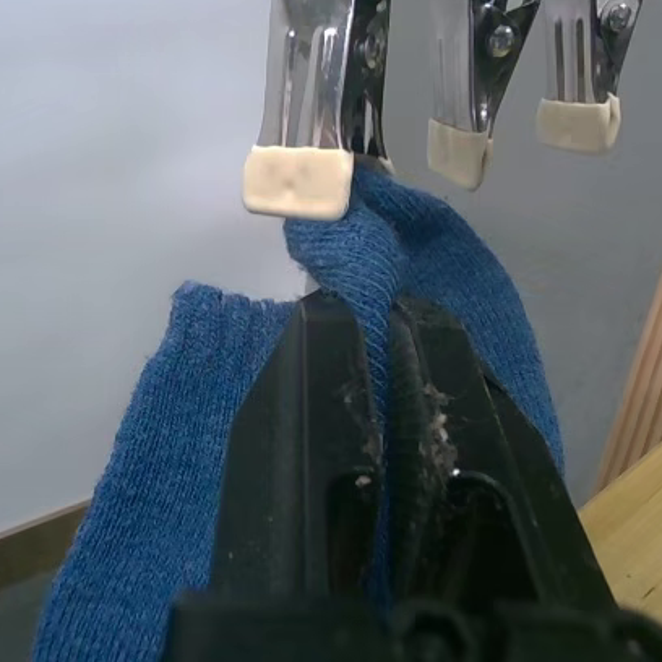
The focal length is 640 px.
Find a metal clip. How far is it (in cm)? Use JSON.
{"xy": [331, 8], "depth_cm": 10.8}
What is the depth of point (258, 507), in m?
0.06
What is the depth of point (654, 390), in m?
0.50
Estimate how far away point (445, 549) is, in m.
0.06
